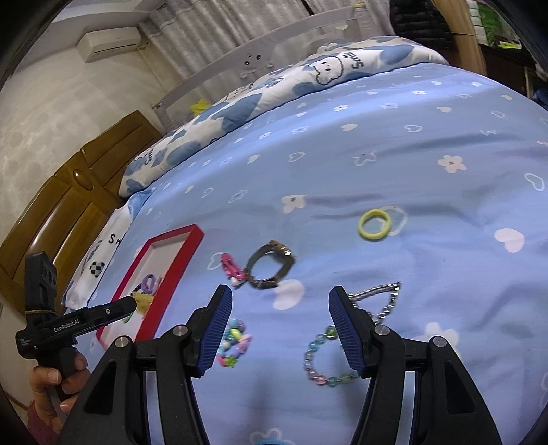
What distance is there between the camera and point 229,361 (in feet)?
0.58

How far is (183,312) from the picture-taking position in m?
0.26

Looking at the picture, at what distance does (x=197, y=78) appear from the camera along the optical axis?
1.23 meters

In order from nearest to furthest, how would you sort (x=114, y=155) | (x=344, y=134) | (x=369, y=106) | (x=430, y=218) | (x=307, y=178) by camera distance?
(x=430, y=218) → (x=307, y=178) → (x=344, y=134) → (x=369, y=106) → (x=114, y=155)

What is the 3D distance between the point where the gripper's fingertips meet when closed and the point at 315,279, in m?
0.09

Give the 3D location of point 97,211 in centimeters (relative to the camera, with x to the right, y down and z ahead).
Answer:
(-110.4, -13.5, 92.9)

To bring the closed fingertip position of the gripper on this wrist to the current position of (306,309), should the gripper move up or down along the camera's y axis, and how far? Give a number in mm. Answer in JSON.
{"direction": "down", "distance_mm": 34}

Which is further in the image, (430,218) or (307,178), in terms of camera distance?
(307,178)

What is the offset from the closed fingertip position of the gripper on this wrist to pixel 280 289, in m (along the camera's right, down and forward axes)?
(0.001, 0.022, 0.089)

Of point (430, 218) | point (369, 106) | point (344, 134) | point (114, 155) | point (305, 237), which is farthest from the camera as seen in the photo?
point (114, 155)

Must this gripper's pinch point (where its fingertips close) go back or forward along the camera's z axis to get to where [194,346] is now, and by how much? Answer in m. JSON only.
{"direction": "back", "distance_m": 0.061}

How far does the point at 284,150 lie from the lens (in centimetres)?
45.9

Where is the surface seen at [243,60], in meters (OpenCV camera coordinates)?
(-0.253, -1.262, 1.135)

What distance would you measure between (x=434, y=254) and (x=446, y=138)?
24.3 centimetres

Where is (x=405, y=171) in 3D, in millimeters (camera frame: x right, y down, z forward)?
(176, -87, 245)

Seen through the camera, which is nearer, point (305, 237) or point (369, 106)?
point (305, 237)

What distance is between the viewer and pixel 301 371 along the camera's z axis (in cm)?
14.7

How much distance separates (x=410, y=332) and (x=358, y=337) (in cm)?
9.2

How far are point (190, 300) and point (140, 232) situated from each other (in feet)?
1.64

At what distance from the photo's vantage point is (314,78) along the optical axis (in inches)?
29.32

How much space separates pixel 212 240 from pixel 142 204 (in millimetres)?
750

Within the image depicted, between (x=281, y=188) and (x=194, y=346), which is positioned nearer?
(x=194, y=346)

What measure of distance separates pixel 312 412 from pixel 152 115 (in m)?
2.27

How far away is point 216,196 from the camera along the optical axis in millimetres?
466

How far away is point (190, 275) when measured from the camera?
1.041 feet

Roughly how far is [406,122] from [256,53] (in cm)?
137.8

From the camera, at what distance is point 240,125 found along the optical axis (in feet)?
2.87
